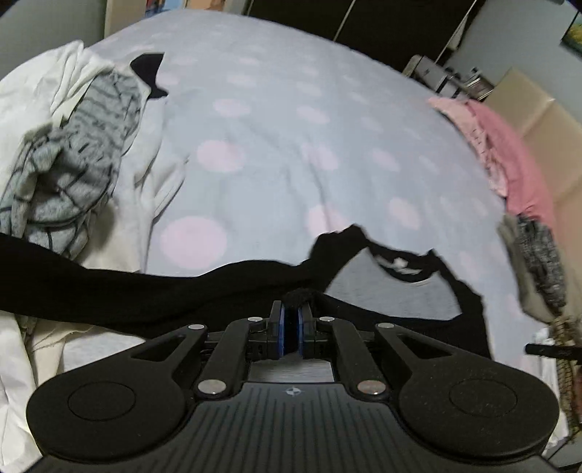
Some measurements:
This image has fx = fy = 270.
How far back from the lens is point (x=236, y=163)?
A. 36.7 cm
B. 103.8 cm
C. 61.7 cm
D. 174.7 cm
A
What's the depth to point (x=317, y=195)?
A. 102.1 cm
B. 38.5 cm
C. 23.6 cm
D. 62.7 cm
B
Which is further off, point (x=485, y=62) or point (x=86, y=323)?
A. point (x=485, y=62)
B. point (x=86, y=323)
A
Where along the depth axis is point (x=377, y=97), counting from the camera?
A. 154.9 cm
B. 76.4 cm
C. 108.8 cm
B
depth of point (x=415, y=171)
A. 56.0 cm
B. 518.4 cm
C. 246.8 cm
D. 117.5 cm
A
I'd like the distance from the camera to point (x=227, y=218).
A. 58.5 cm
B. 31.3 cm
B
need distance point (x=377, y=97) to point (x=415, y=171)
A. 8.3 cm
B. 17.6 cm
C. 37.4 cm
D. 3.9 cm
C
